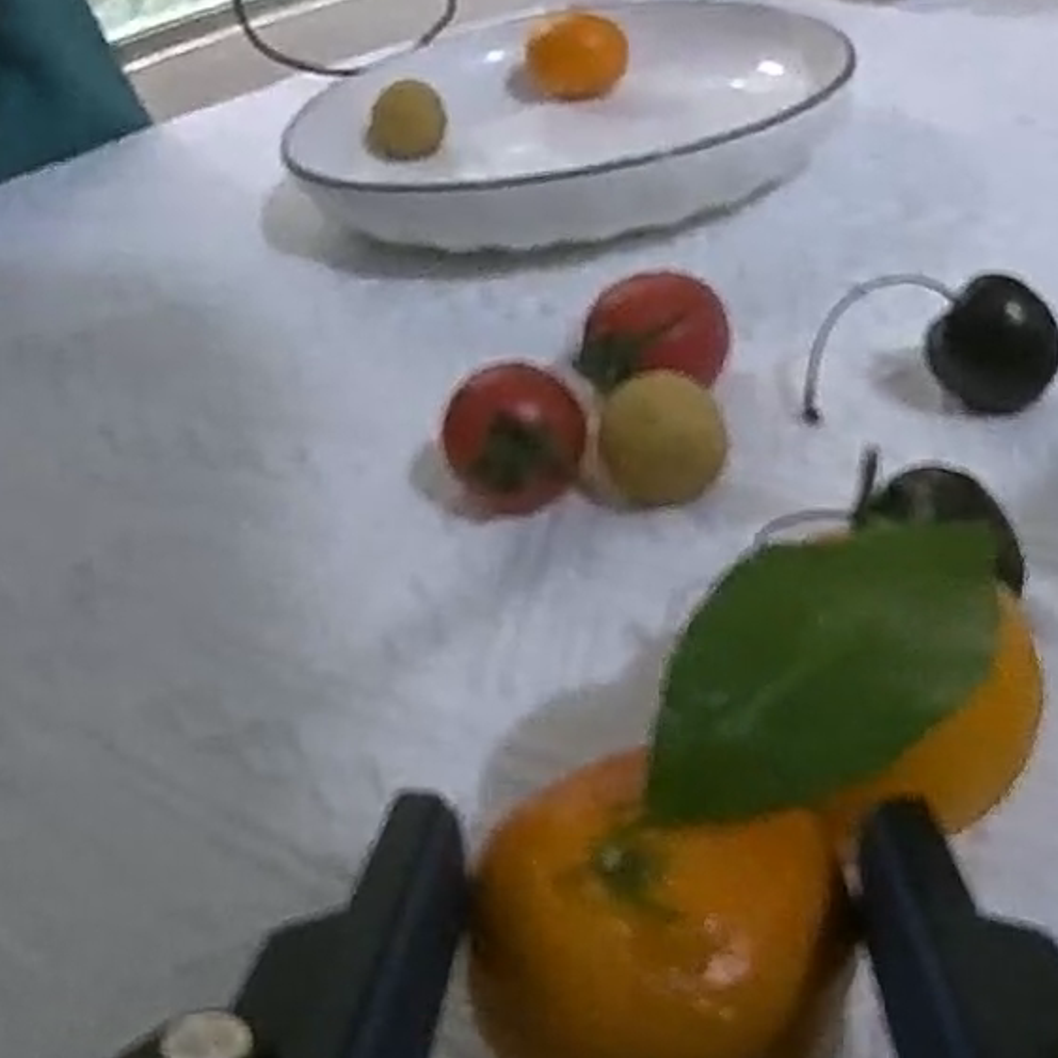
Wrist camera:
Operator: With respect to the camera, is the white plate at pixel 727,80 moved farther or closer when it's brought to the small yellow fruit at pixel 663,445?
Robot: closer
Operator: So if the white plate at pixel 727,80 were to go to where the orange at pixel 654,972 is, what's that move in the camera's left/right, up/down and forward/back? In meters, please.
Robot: 0.03 to the left, 0.20 down, 0.28 back
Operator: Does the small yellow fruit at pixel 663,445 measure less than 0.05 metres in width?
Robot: yes
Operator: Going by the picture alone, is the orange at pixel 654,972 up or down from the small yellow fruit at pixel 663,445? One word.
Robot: down
